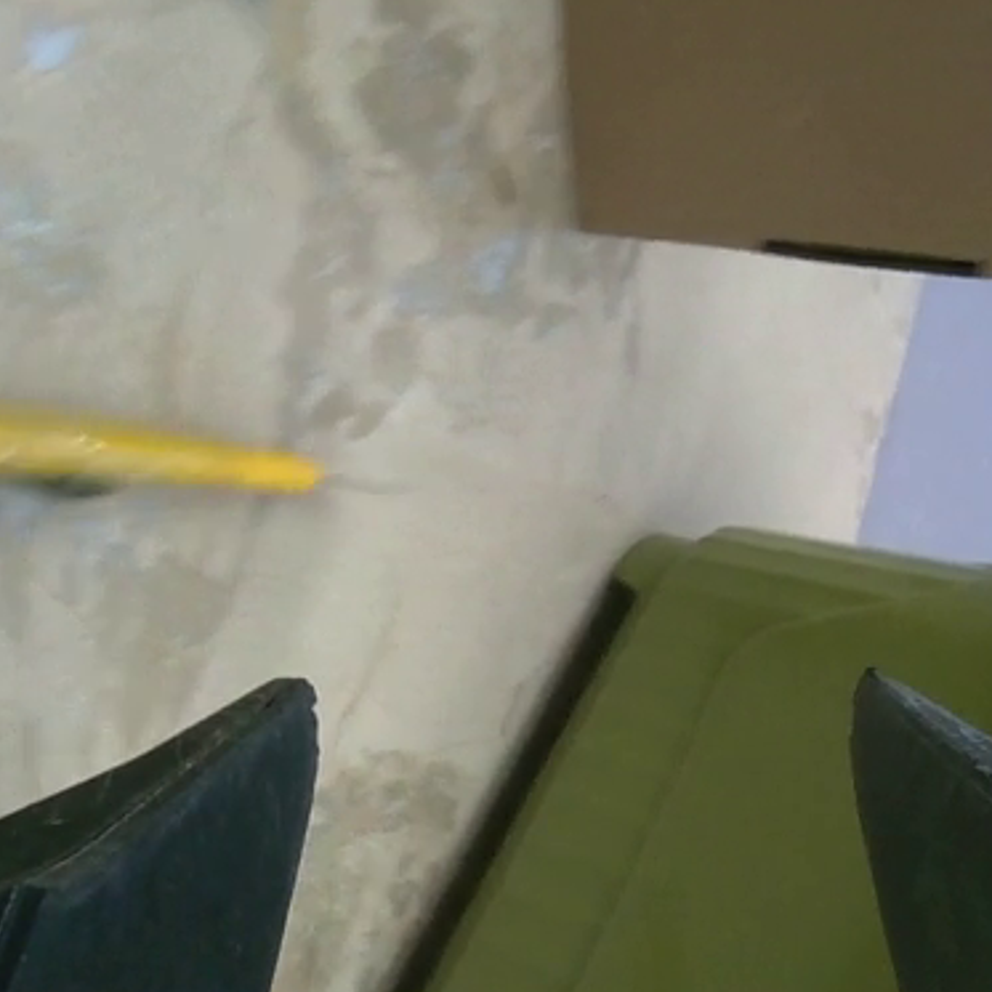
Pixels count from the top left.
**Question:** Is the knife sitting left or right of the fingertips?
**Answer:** left

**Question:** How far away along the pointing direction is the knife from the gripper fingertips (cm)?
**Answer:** 4.7

